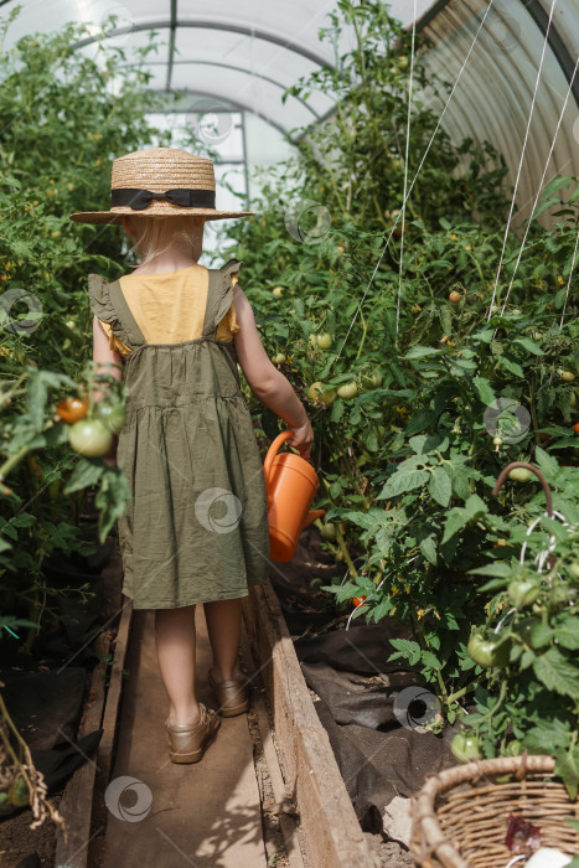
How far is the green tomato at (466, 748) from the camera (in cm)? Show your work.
Edge pixels: (450, 748), (481, 748)
True span ≈ 5.0 cm
Span in pixels = 481 - 450 = 31 px
Focal length ≈ 810 px
Depth = focal length * true span / span in pixels = 810 * 5.0 / 31 = 130.6 cm
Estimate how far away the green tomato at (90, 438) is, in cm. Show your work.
Edge pixels: (68, 438), (113, 438)
True span ≈ 5.4 cm
Span in pixels = 113 - 68 = 45 px
Depth = focal length * true span / span in pixels = 810 * 5.4 / 45 = 97.2 cm
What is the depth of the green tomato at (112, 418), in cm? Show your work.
Edge pixels: (114, 404), (114, 434)
True span ≈ 3.7 cm
Span in pixels = 434 - 404 = 30 px
Depth = focal length * true span / span in pixels = 810 * 3.7 / 30 = 99.9 cm
